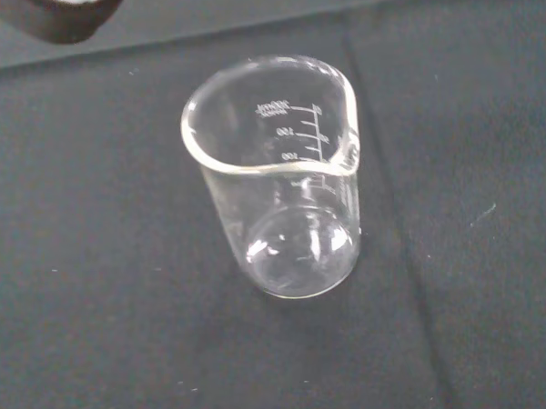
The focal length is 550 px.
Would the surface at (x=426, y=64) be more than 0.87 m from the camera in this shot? no
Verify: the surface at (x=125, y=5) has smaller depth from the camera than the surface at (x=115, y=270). no
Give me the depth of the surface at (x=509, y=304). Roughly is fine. 0.25 m
